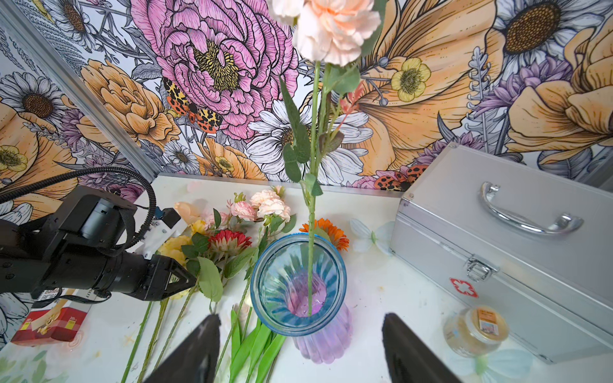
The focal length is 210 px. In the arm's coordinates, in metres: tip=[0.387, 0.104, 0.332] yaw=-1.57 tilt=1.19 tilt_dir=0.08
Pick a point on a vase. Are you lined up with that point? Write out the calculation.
Vase: at (318, 345)
Spot straight below the gripper: (342, 378)
Gap right in the image ≈ -0.029 m
Gap up in the image ≈ 0.034 m
Image right, in the arm's axes = (cos(yaw), sin(yaw)) = (cos(-1.57), sin(-1.57)) = (0.001, -1.000)
Image up, in the arm's axes = (-sin(yaw), cos(yaw)) = (1.000, 0.001)
Move = gap right × image right + gap up × image up = -0.029 × (0.001, -1.000) + 0.034 × (1.000, 0.001) = (0.034, 0.029) m
Goal = tip + move = (0.387, 0.104) + (0.034, 0.029) = (0.421, 0.133) m
Length of the move = √(0.034² + 0.029²) = 0.045 m
Lined up (within 0.02 m)? 0.045 ≥ 0.02, so no
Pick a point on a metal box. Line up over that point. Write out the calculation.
Metal box: at (537, 270)
Spot straight below the gripper: (342, 378)
Gap right in the image ≈ 0.232 m
Gap up in the image ≈ 0.080 m
Image right, in the arm's axes = (cos(yaw), sin(yaw)) = (cos(-1.57), sin(-1.57)) = (0.001, -1.000)
Image up, in the arm's axes = (-sin(yaw), cos(yaw)) = (1.000, 0.001)
Move = gap right × image right + gap up × image up = 0.232 × (0.001, -1.000) + 0.080 × (1.000, 0.001) = (0.080, -0.232) m
Goal = tip + move = (0.387, 0.104) + (0.080, -0.232) = (0.467, -0.128) m
Length of the move = √(0.080² + (-0.232)²) = 0.245 m
Lined up already (within 0.02 m)? 0.245 ≥ 0.02, so no
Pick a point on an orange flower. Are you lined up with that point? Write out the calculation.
Orange flower: at (339, 240)
Spot straight below the gripper: (342, 378)
Gap right in the image ≈ 0.020 m
Gap up in the image ≈ 0.203 m
Image right, in the arm's axes = (cos(yaw), sin(yaw)) = (cos(-1.57), sin(-1.57)) = (0.001, -1.000)
Image up, in the arm's axes = (-sin(yaw), cos(yaw)) = (1.000, 0.001)
Move = gap right × image right + gap up × image up = 0.020 × (0.001, -1.000) + 0.203 × (1.000, 0.001) = (0.203, -0.020) m
Goal = tip + move = (0.387, 0.104) + (0.203, -0.020) = (0.590, 0.084) m
Length of the move = √(0.203² + (-0.020)²) = 0.204 m
Lined up (within 0.02 m)? 0.204 ≥ 0.02, so no
